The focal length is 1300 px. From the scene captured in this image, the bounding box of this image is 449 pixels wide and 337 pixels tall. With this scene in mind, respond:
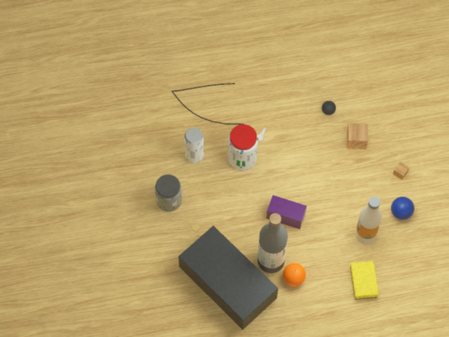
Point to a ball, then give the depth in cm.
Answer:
(328,107), 380.6 cm

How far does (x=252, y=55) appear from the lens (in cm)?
392.6

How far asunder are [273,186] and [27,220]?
27.96 inches

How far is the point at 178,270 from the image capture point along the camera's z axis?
363.2cm

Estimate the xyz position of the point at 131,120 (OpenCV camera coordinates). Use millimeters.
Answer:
(-273, -141, 3831)

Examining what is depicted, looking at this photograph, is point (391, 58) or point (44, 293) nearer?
point (44, 293)

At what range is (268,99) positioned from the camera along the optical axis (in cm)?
386.2

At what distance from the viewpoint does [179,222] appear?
369.3 cm

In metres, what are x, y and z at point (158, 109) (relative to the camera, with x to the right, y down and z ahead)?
(-0.194, -0.173, 3.846)

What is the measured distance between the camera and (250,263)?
355.3 centimetres

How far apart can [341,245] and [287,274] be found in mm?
197

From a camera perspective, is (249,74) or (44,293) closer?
(44,293)

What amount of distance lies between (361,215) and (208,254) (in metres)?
0.432

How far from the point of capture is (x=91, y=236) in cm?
367.3

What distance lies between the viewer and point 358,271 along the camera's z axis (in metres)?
3.603

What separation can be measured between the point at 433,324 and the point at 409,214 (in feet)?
1.028

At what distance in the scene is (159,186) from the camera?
3.624m
